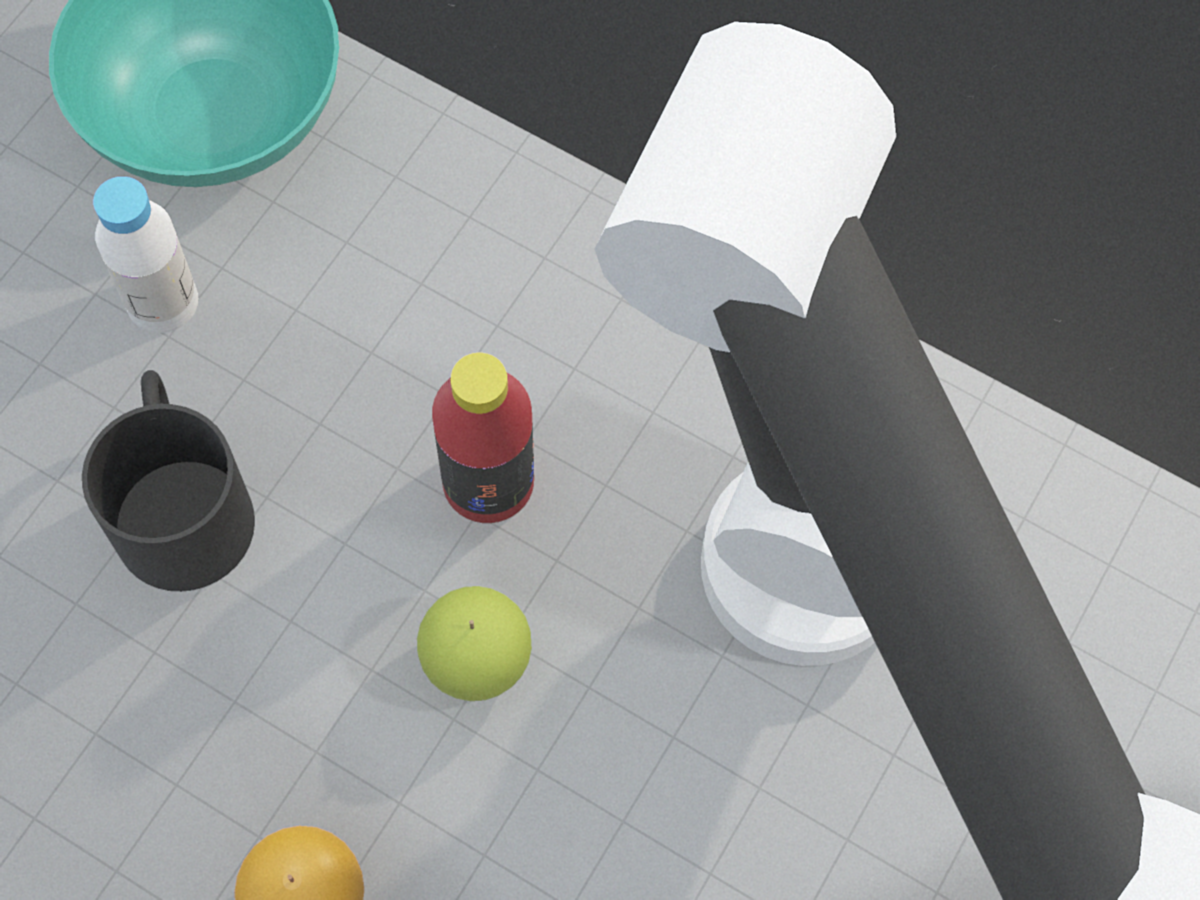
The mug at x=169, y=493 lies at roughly 45 inches from the camera.
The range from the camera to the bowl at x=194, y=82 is 49 inches.
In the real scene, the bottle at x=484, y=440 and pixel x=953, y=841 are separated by 14 inches, point to point.
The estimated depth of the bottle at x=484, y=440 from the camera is 41 inches.
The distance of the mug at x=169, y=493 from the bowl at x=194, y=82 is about 11 inches.
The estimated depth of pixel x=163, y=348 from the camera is 47 inches.
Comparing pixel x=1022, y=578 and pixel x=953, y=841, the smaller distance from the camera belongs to pixel x=1022, y=578.
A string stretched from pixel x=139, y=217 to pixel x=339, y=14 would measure 49 inches.
